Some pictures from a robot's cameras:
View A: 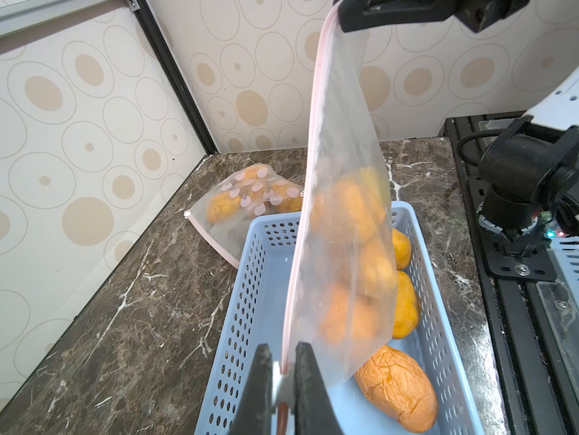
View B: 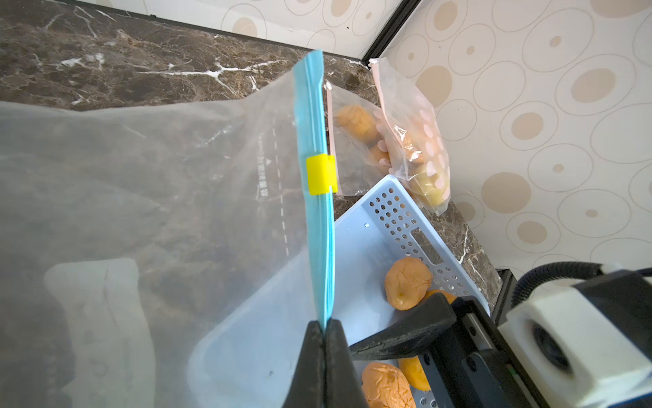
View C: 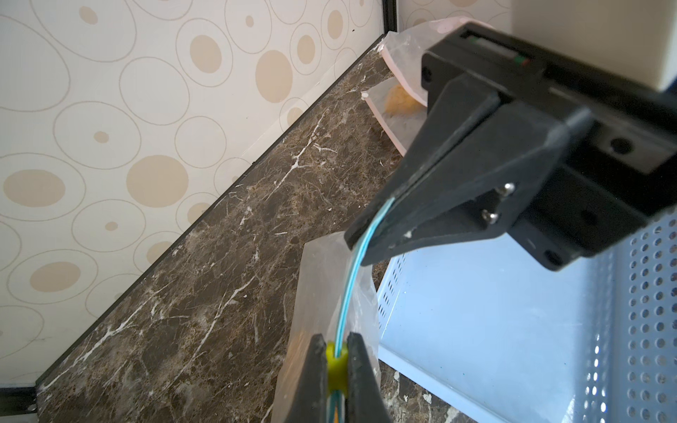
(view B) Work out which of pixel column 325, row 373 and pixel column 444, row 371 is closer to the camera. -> Pixel column 325, row 373
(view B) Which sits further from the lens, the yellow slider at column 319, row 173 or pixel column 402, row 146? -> Pixel column 402, row 146
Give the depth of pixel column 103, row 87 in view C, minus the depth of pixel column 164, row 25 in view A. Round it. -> -0.28 meters
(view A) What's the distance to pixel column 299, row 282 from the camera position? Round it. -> ~0.10 meters
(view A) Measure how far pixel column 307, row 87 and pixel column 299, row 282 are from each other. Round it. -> ~0.66 meters
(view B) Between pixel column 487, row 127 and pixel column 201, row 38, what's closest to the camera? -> Pixel column 201, row 38
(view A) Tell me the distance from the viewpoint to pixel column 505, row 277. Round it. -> ~0.34 meters
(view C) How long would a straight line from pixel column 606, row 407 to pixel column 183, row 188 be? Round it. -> ~0.71 meters
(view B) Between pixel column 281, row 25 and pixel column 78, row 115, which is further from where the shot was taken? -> Pixel column 281, row 25
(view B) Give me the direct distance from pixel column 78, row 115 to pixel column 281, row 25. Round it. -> ~0.43 meters
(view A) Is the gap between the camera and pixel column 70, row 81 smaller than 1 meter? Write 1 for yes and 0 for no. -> 1
